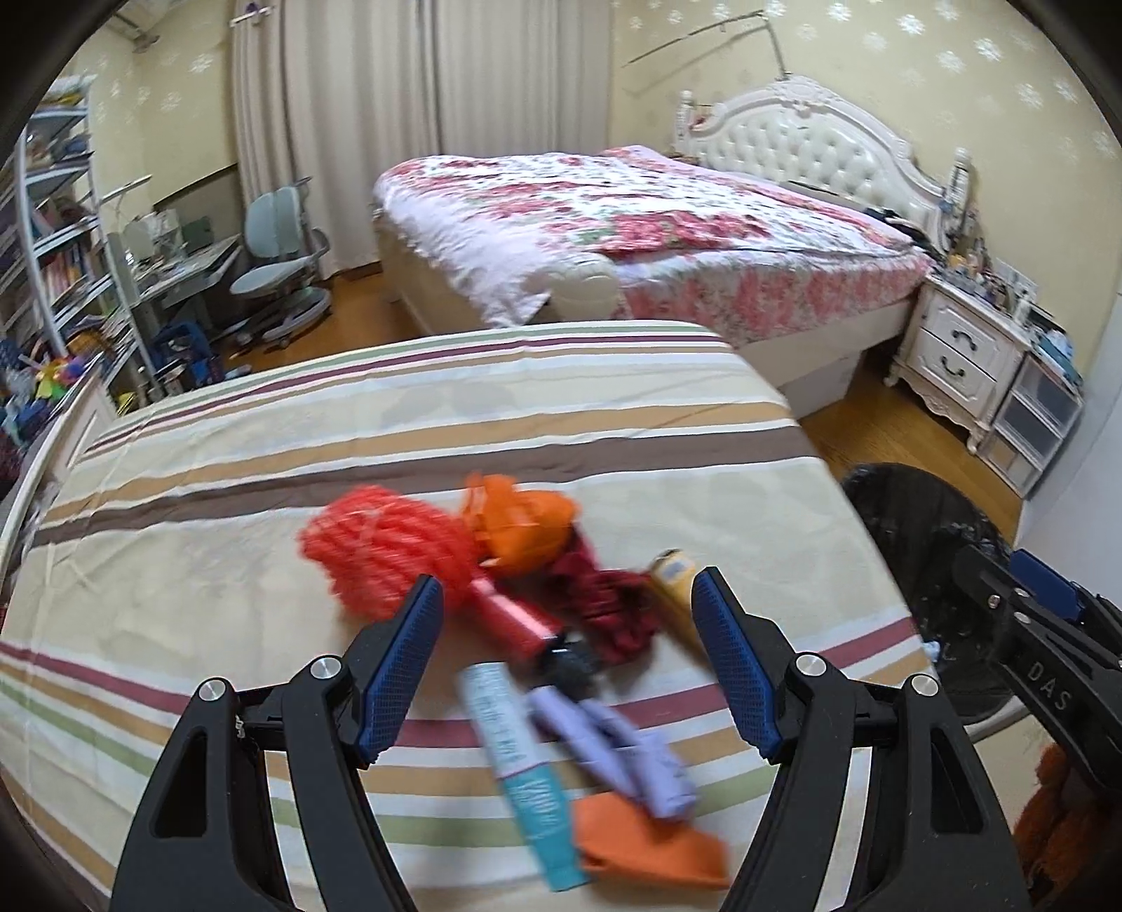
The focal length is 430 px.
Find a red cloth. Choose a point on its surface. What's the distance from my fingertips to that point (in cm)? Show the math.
Where the fingertips would meet: at (566, 584), depth ≈ 13.1 cm
Red cloth: at (609, 602), depth ≈ 16.2 cm
Forward = object depth - fingertip depth = 16.2 - 13.1 = 3.1 cm
Right of the fingertips ≈ 1.7 cm
Down from the fingertips ≈ 1.6 cm
Distance = √(forward² + right² + down²) = √(3.1² + 1.7² + 1.6²) = 3.9 cm
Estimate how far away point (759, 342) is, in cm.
82.2
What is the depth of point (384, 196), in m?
1.29
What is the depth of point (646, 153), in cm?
188.5
